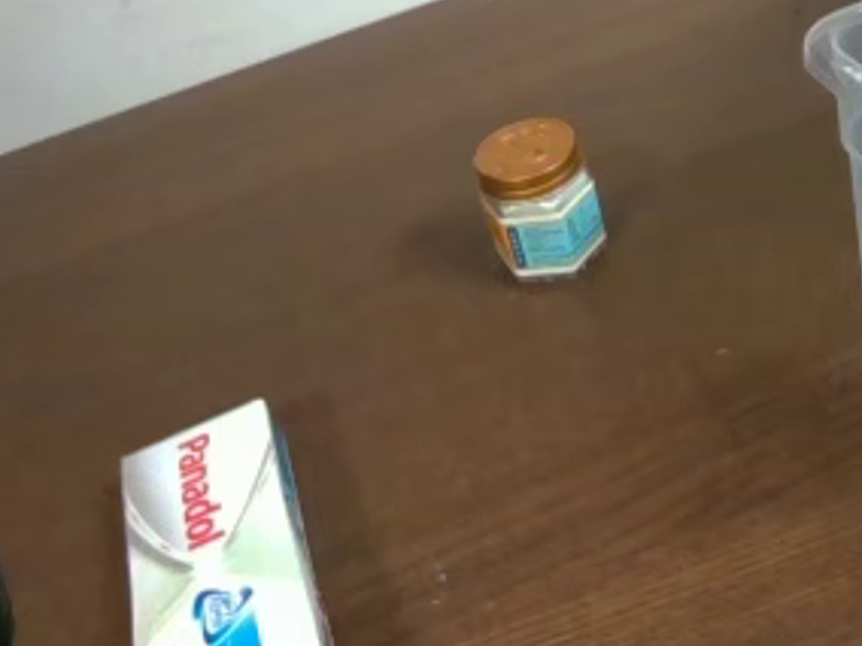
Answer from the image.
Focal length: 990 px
Test: the small gold-lidded jar near (x=535, y=201) width greater than 6 centimeters?
Options: No | Yes
No
Say which is nearer to the lens: the small gold-lidded jar near (x=535, y=201) or the white Panadol box near (x=226, y=598).
Options: the small gold-lidded jar | the white Panadol box
the white Panadol box
